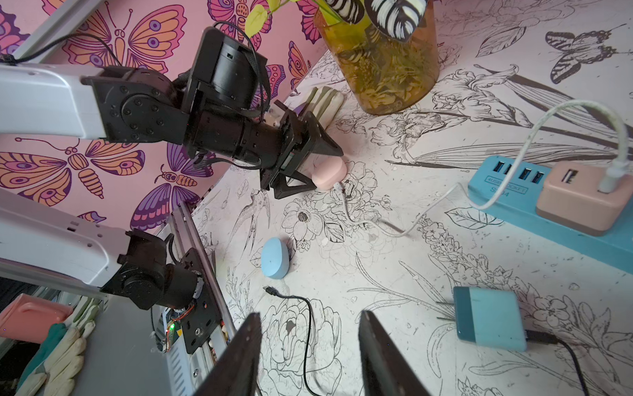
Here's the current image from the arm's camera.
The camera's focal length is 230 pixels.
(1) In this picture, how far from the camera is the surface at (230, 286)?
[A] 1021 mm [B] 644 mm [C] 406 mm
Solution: C
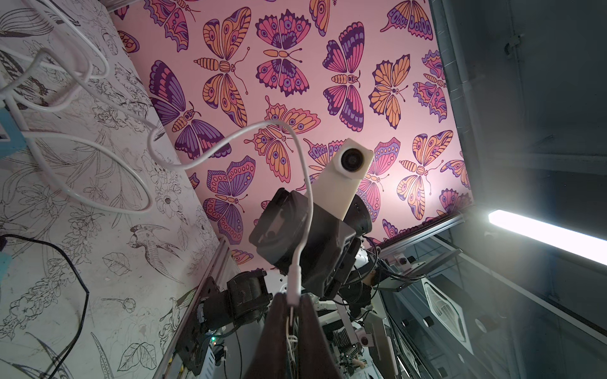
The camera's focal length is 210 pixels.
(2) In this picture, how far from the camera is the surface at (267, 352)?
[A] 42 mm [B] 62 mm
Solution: B
